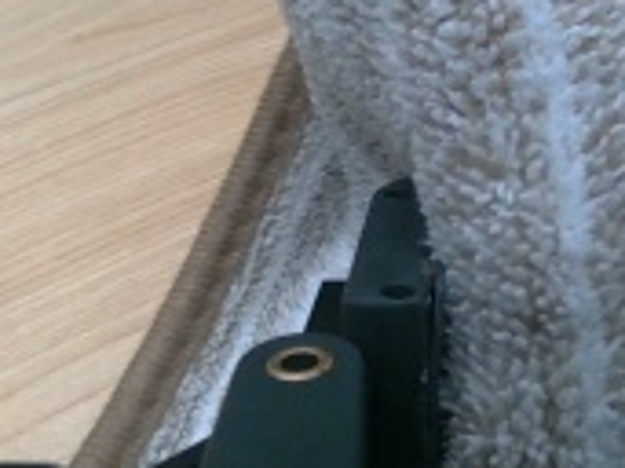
the spot at 381,82 depth (from camera) ... 9cm.
Distance (the spot at 199,126, the towel at pixel 557,126) ... 12cm.
closer: the spot at 553,151 or the spot at 199,126 ... The spot at 553,151.
the spot at 381,82 → the spot at 217,308 length ... 6cm.
